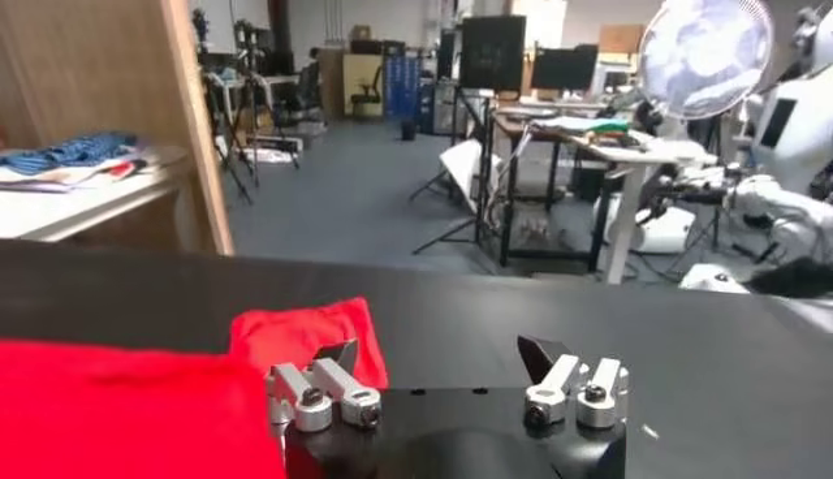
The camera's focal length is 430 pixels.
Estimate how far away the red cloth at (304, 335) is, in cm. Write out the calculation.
Physical size: about 15.0 cm
Opposite edges: (231, 326), (377, 344)
Size in the image = sqrt((377 - 231)^2 + (344 - 326)^2) = 147 px
Depth = focal length * physical size / size in the image = 430 * 15.0 / 147 = 43.9 cm
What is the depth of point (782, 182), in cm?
143.5
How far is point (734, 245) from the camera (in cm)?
264.5
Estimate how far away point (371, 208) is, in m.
3.214
